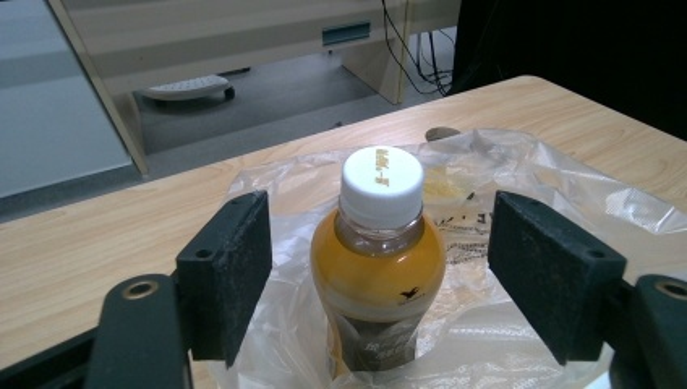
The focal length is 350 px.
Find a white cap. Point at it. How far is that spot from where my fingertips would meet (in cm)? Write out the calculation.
Where the fingertips would meet: at (375, 214), depth ≈ 11.2 cm
White cap: at (379, 200), depth ≈ 11.8 cm
Forward = object depth - fingertip depth = 11.8 - 11.2 = 0.6 cm
Right of the fingertips ≈ 0.2 cm
Down from the fingertips ≈ -0.5 cm
Distance = √(forward² + right² + down²) = √(0.6² + 0.2² + (-0.5)²) = 0.8 cm
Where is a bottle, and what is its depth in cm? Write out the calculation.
Pixel: (378, 263)
Edge pixels: (311, 269), (442, 247)
Apparent span = √((442 - 311)² + (269 - 247)²) = 133 px
Actual span ≈ 5.5 cm
Distance from the camera = focal length · actual span / apparent span = 350 · 5.5 / 133 = 14.5 cm
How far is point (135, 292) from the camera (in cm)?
6.3
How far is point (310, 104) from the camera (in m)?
1.724
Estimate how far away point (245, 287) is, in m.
0.081
